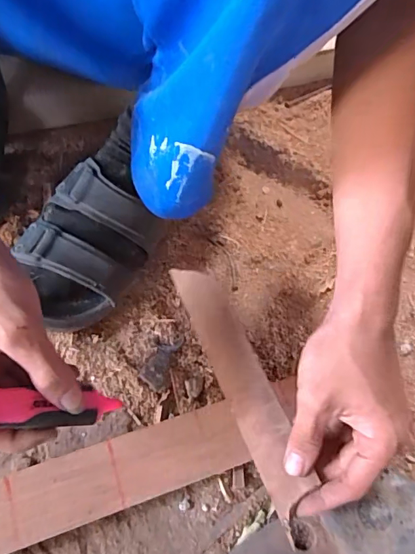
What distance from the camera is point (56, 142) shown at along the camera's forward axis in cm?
51.9

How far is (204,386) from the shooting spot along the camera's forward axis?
0.405 meters

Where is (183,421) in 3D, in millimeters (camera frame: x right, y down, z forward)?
(-20, 120, 374)

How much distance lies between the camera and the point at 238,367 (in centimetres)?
36.9

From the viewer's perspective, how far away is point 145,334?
42.4 cm

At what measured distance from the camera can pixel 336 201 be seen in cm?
32.6

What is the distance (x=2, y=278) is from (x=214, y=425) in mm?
205

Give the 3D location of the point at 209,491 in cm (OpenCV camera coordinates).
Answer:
(0.2, 17.4, 36.5)

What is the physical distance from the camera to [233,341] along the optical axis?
1.258ft

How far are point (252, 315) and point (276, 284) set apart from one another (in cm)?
4.5

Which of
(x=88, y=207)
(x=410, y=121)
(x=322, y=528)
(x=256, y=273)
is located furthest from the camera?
(x=256, y=273)

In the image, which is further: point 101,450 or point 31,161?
point 31,161

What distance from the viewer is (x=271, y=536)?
0.329m

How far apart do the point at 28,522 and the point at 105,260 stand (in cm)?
21.8

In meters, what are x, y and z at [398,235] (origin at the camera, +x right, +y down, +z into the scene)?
(0.122, -0.026, 0.300)

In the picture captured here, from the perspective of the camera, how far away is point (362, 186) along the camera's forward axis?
0.310 meters

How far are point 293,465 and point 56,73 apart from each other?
0.440 metres

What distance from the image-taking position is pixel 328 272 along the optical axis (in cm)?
48.8

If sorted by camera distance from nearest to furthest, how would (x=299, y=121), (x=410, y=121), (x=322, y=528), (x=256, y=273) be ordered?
1. (x=410, y=121)
2. (x=322, y=528)
3. (x=256, y=273)
4. (x=299, y=121)

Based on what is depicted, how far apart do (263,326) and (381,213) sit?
0.186 meters

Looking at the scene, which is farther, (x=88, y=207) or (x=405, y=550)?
(x=88, y=207)

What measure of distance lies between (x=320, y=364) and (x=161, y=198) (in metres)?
0.157

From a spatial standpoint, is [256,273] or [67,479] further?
[256,273]
